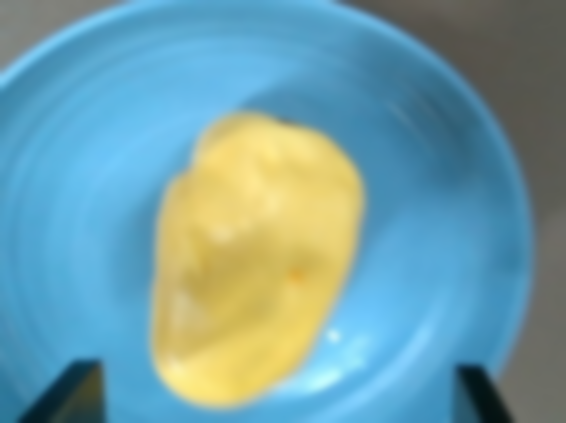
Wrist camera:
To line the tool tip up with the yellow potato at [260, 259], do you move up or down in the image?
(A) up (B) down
(A)
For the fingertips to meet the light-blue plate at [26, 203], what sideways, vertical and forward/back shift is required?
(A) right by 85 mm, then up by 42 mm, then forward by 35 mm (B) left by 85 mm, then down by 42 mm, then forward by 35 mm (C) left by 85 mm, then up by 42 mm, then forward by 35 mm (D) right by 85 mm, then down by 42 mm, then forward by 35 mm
(C)
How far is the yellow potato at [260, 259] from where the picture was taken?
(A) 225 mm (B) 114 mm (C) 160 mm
(C)
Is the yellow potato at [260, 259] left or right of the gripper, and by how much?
Left by 6 mm.
